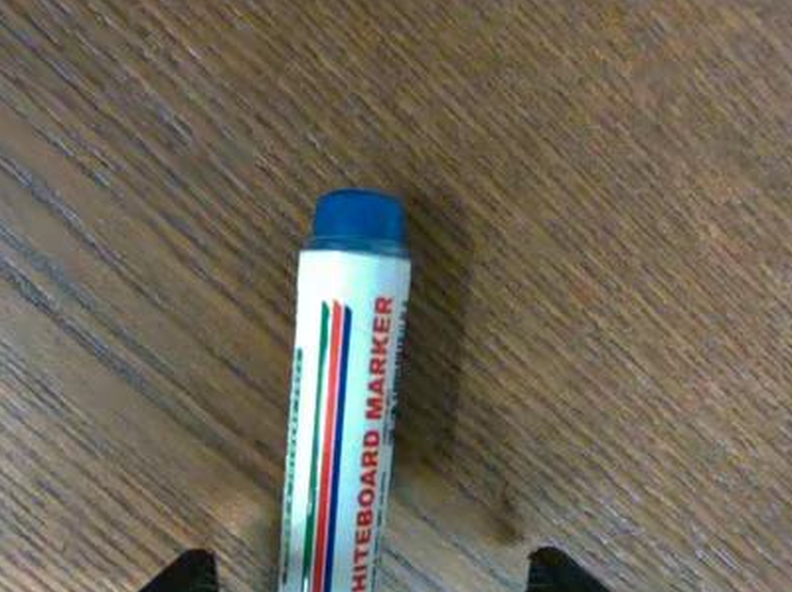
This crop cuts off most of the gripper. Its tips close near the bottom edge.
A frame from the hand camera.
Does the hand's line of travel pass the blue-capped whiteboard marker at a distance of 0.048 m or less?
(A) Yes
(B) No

(A)

